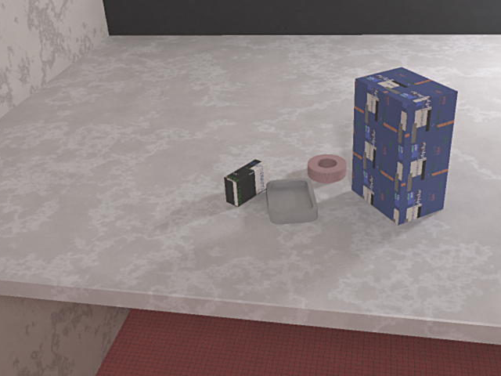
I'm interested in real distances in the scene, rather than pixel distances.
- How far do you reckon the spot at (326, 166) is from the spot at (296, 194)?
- 10 cm
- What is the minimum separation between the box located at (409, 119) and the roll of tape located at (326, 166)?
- 3 cm
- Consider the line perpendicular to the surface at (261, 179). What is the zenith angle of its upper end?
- 90°
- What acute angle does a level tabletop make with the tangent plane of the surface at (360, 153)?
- 90°
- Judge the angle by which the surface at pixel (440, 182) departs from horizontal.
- 90°
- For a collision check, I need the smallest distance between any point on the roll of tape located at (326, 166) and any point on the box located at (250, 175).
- 7 cm
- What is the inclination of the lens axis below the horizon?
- 31°
